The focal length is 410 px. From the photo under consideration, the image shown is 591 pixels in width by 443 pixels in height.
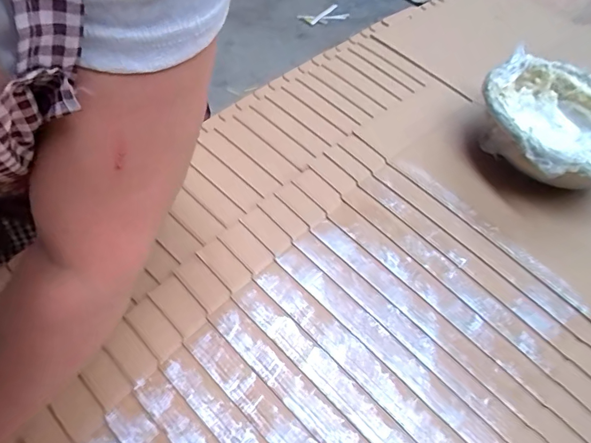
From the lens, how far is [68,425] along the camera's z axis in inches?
13.47

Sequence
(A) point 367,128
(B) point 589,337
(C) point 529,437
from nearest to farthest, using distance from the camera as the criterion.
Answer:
(C) point 529,437
(B) point 589,337
(A) point 367,128

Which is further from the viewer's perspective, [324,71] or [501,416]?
[324,71]

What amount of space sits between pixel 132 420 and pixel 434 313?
27.5 centimetres

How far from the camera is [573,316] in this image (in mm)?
375

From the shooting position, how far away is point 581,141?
20.28 inches

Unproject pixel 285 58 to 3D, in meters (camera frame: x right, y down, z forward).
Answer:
(-0.041, -0.728, 1.825)

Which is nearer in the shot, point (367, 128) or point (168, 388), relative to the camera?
point (168, 388)

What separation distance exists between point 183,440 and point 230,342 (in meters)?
0.082

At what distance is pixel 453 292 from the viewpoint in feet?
1.265

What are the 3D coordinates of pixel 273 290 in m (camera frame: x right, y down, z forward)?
(-0.021, 0.065, 0.390)

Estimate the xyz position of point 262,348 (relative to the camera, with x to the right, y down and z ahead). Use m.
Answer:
(-0.029, 0.113, 0.364)

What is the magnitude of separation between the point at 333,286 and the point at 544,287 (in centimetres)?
20.7

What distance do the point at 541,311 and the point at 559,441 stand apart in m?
0.110

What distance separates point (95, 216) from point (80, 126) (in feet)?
0.171

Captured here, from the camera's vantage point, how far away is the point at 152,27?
0.589 feet

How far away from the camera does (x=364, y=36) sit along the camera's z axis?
62.8 centimetres

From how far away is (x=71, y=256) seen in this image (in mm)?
242

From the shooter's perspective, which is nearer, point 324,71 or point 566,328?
point 566,328

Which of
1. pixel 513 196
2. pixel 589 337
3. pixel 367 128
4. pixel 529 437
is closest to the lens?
pixel 529 437

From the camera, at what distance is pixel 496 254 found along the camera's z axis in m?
0.406

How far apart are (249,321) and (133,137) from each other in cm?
21.6

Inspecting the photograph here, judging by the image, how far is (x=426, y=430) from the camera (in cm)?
32.8
